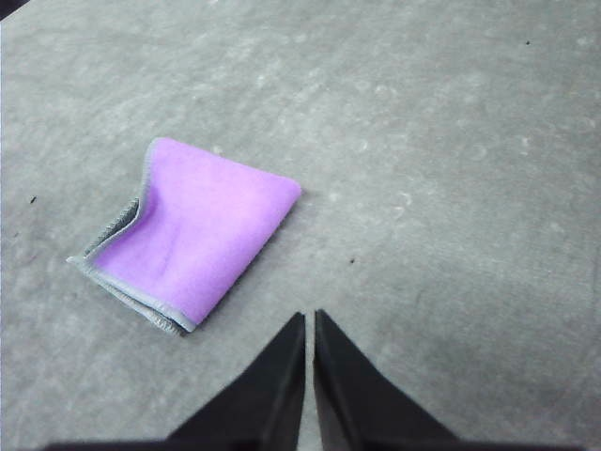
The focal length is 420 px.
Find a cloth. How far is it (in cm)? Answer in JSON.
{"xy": [176, 249], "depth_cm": 30.2}
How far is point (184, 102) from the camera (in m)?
0.427
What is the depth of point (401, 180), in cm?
29.8
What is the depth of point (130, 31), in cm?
55.8
